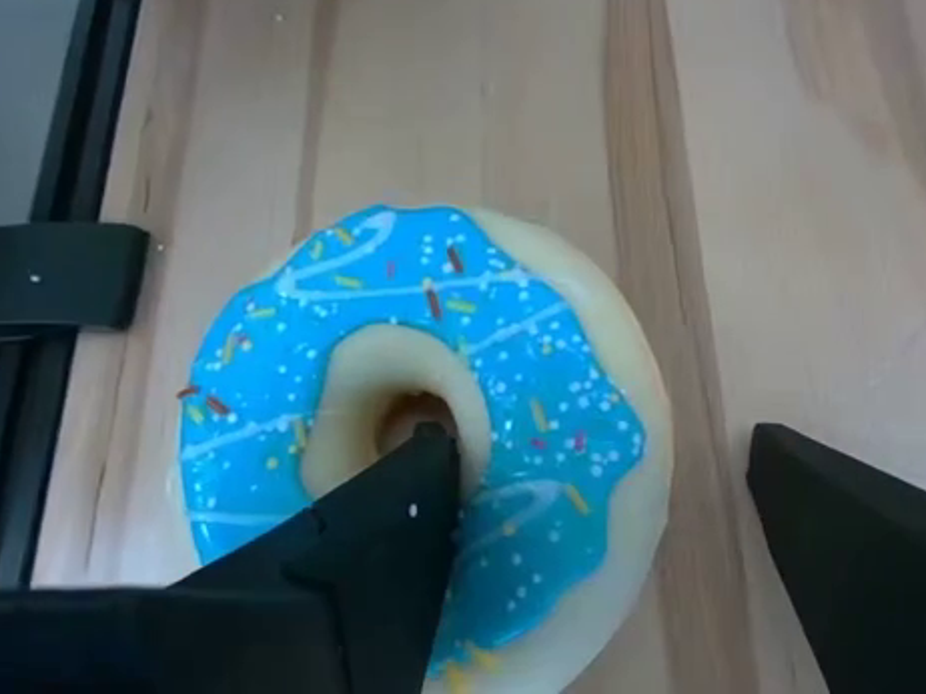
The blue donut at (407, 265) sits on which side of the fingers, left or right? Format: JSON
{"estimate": "left"}

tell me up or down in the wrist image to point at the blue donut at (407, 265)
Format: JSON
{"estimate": "up"}

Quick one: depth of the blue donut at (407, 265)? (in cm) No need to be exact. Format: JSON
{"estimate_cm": 10}

